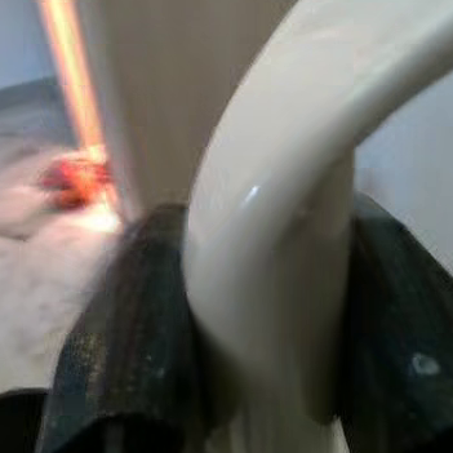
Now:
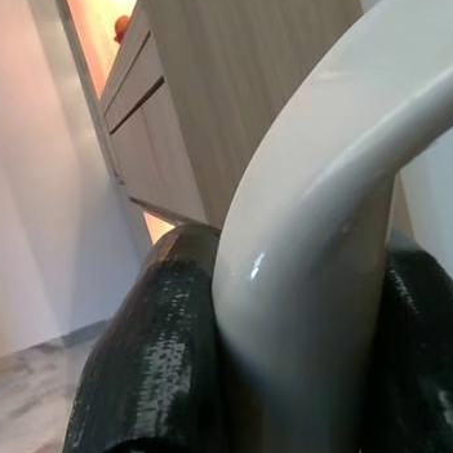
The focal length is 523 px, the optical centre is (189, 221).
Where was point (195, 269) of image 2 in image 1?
on the gripper
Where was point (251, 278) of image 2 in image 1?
moved
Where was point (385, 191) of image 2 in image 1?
on the gripper
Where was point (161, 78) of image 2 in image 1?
out of view
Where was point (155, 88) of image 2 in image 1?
out of view
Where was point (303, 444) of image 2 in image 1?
on the gripper
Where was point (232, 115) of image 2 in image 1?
out of view
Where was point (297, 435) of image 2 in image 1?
on the gripper
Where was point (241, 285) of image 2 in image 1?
moved
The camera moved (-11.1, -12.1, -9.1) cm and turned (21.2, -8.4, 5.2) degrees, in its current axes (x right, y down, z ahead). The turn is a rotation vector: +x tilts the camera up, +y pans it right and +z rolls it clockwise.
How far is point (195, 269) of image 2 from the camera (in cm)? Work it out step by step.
Match in image 1: it moves with the camera, so can't triangulate
Depth by eye ~ 7.0 cm
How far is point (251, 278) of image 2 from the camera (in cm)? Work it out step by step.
Match in image 1: it moved, so can't triangulate
Depth by eye ~ 5.9 cm
